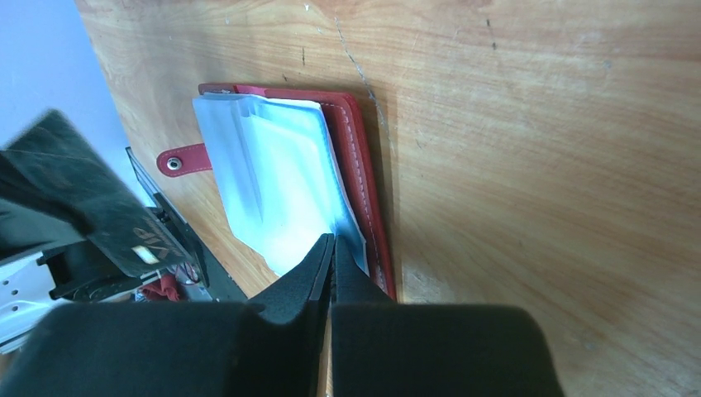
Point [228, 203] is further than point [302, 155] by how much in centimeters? 8.9 cm.
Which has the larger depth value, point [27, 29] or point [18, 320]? Point [27, 29].
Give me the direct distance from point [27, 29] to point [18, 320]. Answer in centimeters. 44.3 cm.
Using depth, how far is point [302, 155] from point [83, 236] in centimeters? 13.1 cm.
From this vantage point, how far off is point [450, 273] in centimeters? 11.3 cm.
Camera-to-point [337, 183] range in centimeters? 12.5 cm.
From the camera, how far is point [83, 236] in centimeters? 18.0 cm.
